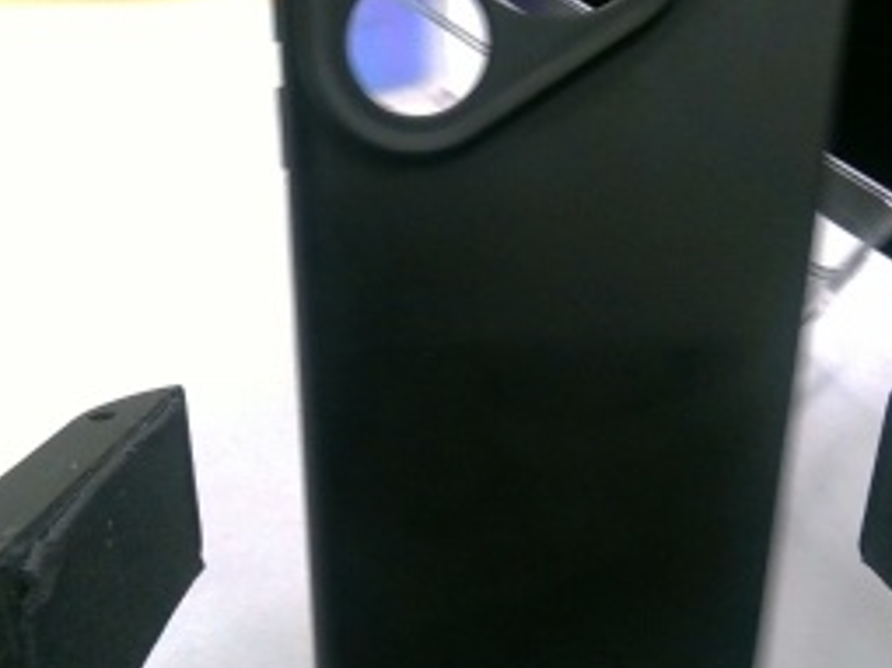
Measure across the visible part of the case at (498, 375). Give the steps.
Actual size ≈ 7.6 cm
Edges: (302, 375), (792, 375)
Apparent size = 792 − 302 = 490 px
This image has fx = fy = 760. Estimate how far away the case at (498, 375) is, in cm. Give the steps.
Depth = focal length × actual size ÷ apparent size = 760 × 7.6 ÷ 490 = 11.8 cm
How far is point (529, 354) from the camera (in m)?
0.113
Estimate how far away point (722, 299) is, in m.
0.115
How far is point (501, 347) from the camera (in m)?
0.112
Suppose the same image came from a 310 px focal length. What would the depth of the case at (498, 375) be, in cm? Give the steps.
Depth = focal length × actual size ÷ apparent size = 310 × 7.6 ÷ 490 = 4.8 cm
